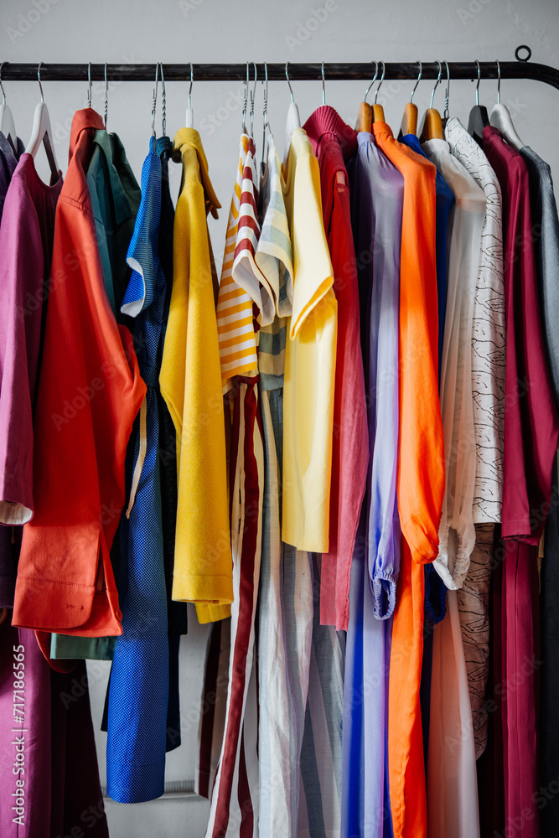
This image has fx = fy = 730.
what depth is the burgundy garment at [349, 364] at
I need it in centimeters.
roughly 93.2 cm
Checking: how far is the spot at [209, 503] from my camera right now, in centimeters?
roughly 89.2 cm
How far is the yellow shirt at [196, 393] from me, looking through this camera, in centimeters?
roughly 89.2 cm
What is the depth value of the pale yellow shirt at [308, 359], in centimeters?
roughly 96.1 cm
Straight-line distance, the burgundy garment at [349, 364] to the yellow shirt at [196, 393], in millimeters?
roughly 199 mm
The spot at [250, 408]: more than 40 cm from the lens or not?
yep
